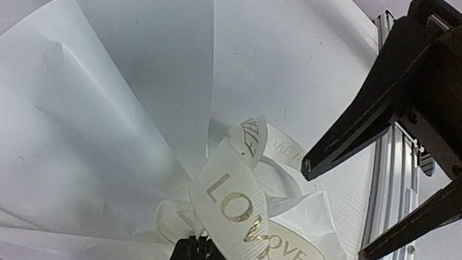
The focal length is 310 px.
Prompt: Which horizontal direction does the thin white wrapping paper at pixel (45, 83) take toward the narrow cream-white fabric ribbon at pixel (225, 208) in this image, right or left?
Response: right

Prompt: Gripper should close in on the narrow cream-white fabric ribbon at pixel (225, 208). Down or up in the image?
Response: up

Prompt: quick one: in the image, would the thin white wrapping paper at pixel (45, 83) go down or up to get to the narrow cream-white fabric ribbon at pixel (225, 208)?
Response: down

